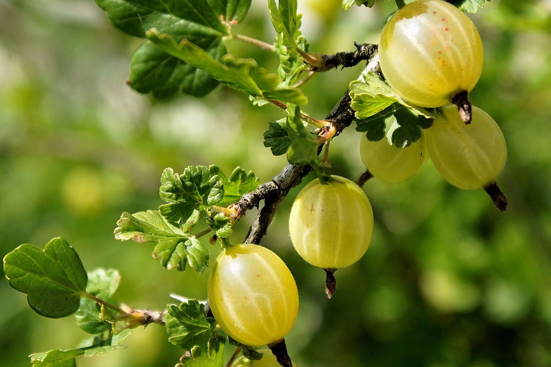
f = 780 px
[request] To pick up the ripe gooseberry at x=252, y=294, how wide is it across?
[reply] My estimate is 15 millimeters.
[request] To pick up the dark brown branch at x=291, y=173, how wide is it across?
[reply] My estimate is 4 millimeters.
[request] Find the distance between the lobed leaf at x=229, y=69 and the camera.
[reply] Somewhere near 126 millimeters.
